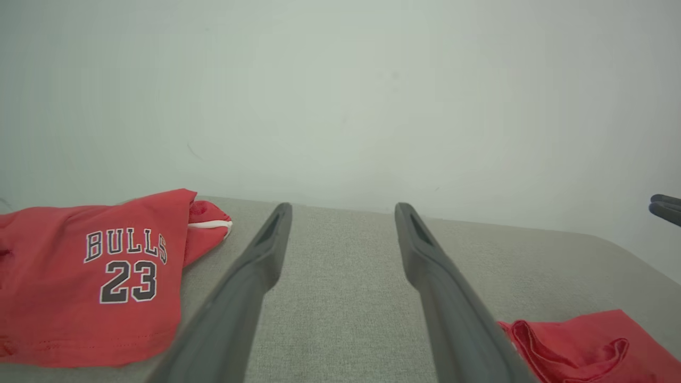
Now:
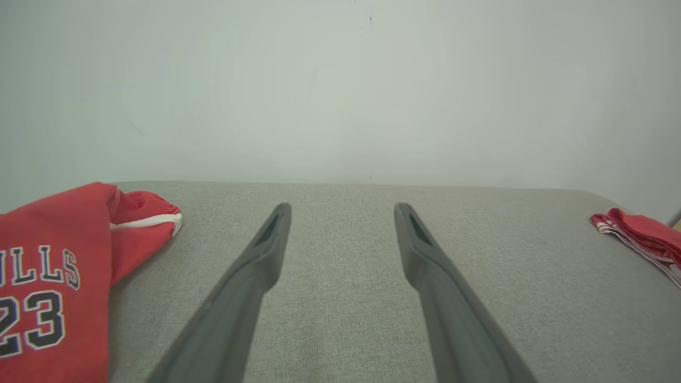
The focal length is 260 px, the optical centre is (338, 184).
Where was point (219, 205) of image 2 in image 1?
[258, 218]
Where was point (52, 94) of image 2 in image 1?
[128, 118]
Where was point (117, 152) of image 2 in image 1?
[171, 169]
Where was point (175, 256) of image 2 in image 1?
[224, 254]
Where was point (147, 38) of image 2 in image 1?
[212, 80]
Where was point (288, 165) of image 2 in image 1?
[313, 191]
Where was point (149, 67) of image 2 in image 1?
[210, 102]
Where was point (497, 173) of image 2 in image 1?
[507, 213]
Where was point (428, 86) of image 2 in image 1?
[441, 130]
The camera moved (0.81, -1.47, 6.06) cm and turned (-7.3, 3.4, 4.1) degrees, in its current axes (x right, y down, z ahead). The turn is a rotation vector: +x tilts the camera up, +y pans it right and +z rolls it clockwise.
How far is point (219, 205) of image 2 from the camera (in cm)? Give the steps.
Match in image 1: (258, 218)
Lens distortion: small
Without the rotation = (258, 218) rotated by (7.3, -3.4, -4.1) degrees = (243, 191)
Shift in x = 243 − 219 = 24 px
Pixels from centre = 243 − 338 = -95 px
Depth = (focal length × move right − pixels from centre × move ahead) ÷ shift = (260 × 0.81 − (-95) × 6.06) ÷ 24 = (210.6 − (-575.7)) ÷ 24 = 786.3 ÷ 24 = 32.8 cm
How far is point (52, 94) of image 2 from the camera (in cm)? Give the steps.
Match in image 1: (128, 118)
Lens distortion: too large to triangulate
Depth ≈ 39.5 cm
